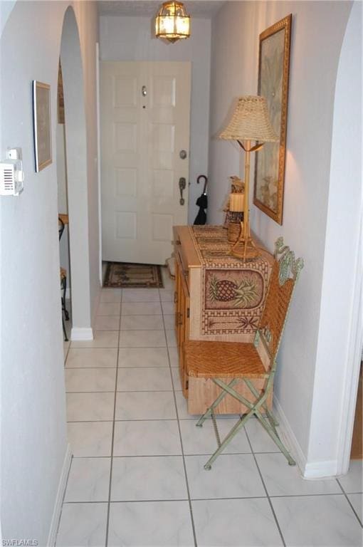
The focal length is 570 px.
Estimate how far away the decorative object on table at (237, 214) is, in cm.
339.6
